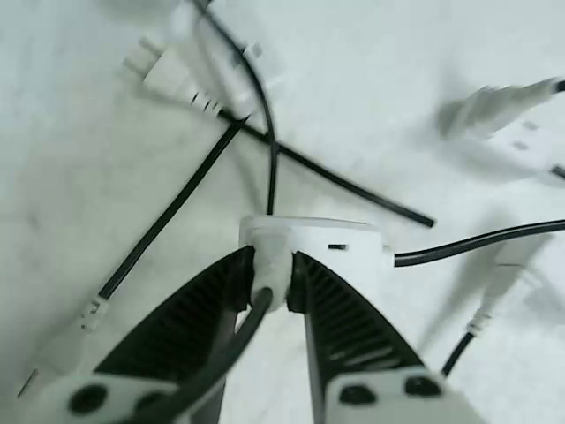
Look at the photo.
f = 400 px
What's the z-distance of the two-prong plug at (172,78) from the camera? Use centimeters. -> roughly 20.0 cm
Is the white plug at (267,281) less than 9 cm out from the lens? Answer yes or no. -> no
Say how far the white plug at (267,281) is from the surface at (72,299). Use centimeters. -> roughly 11.6 cm
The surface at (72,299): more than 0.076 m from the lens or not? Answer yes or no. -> yes
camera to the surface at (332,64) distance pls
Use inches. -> roughly 8.3 in
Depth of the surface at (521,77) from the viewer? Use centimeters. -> roughly 22.0 cm
